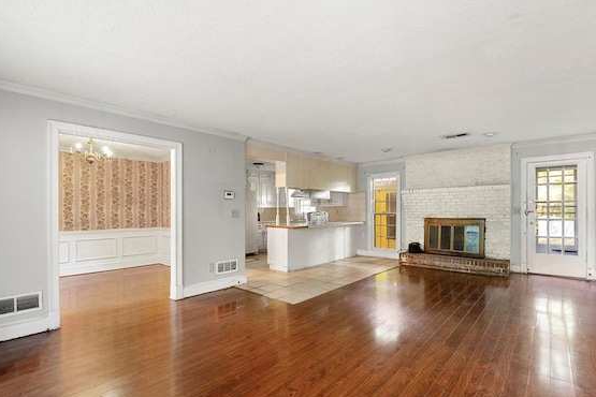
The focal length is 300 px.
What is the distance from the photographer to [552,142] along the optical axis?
17.7ft

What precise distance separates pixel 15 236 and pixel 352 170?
671cm

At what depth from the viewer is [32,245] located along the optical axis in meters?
3.16

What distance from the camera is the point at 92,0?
184cm

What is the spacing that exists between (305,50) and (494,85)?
199 cm

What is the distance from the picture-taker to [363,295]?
433cm

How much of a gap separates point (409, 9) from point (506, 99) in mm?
2257

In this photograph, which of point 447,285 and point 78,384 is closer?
point 78,384

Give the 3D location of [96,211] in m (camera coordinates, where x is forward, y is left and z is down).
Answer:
(6.35, 4.15, 0.29)

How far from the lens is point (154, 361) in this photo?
2519 mm

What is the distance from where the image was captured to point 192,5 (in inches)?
74.0

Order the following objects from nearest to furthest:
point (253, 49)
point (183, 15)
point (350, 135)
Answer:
point (183, 15) → point (253, 49) → point (350, 135)

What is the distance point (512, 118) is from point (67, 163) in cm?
766

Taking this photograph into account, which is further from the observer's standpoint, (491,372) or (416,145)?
(416,145)

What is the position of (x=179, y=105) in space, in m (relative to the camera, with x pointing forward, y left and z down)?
(3.66, 1.39, -1.09)

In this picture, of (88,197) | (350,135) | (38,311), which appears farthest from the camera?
(88,197)

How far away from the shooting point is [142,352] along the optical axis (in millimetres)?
2671

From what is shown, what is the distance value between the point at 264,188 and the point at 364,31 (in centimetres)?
699

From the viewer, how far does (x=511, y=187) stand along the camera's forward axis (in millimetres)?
5776

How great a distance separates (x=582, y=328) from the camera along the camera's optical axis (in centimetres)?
302

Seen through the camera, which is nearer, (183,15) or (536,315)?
(183,15)

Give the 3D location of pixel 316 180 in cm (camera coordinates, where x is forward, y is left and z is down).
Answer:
(693, -42, -39)

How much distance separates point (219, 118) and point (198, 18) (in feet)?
7.21
